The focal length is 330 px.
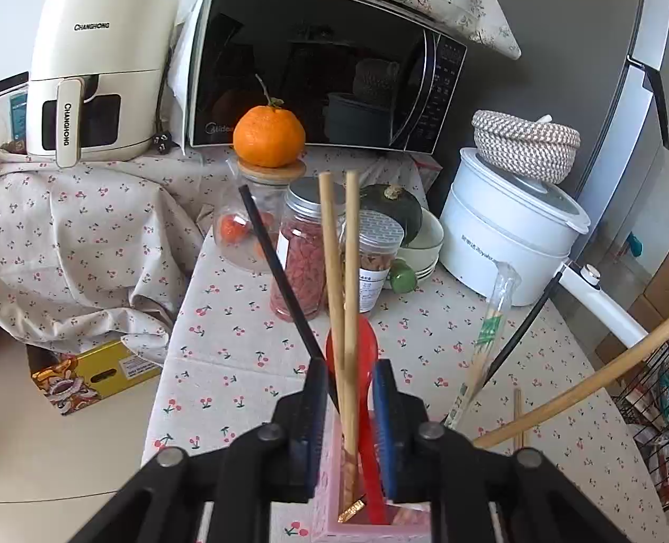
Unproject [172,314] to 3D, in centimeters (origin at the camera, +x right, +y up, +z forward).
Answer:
(-27.8, -7.0, 50.8)

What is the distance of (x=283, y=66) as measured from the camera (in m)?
0.37

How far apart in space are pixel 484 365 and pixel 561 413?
288 mm

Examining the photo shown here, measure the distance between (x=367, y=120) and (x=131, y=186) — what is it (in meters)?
0.37

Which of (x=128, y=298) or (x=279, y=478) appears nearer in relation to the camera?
(x=279, y=478)

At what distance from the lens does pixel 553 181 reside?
378 millimetres

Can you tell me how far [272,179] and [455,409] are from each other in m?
0.29

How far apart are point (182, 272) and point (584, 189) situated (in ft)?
2.46

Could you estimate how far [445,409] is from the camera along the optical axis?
298 millimetres

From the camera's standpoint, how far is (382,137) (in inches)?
20.72

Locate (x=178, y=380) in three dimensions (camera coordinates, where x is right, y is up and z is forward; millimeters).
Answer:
(-142, -96, 260)

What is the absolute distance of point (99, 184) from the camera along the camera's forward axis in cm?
35.4

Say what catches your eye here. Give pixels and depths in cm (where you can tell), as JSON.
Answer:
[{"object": "microwave", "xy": [321, 65], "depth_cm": 39.6}, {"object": "black chopstick", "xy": [278, 268], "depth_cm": 13.4}, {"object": "red spoon", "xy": [366, 356]}, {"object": "pink utensil box", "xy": [363, 530], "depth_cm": 11.9}, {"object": "air fryer", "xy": [98, 65]}]

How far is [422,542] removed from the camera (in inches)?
7.27

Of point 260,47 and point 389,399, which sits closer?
point 389,399

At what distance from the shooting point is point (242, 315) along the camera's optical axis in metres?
0.34

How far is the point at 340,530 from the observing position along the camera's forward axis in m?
0.12
